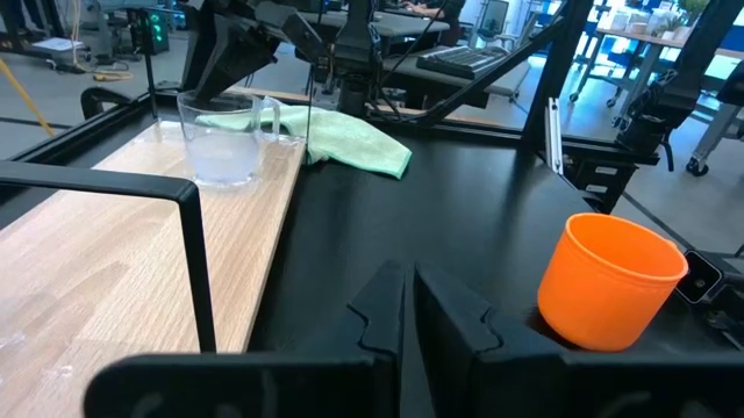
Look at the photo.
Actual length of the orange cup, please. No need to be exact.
112 millimeters.
